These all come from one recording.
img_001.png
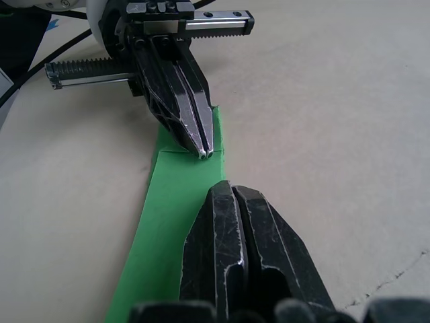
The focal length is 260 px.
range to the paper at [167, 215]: 106mm
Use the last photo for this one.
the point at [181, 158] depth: 128mm
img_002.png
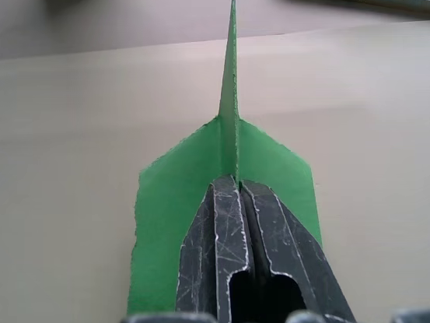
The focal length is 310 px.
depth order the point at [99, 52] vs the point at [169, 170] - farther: The point at [99, 52]
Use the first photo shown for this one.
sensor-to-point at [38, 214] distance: 131mm
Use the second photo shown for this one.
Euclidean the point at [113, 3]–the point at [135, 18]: 22mm
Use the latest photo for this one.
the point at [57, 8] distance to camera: 198mm
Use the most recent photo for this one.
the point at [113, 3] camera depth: 204mm
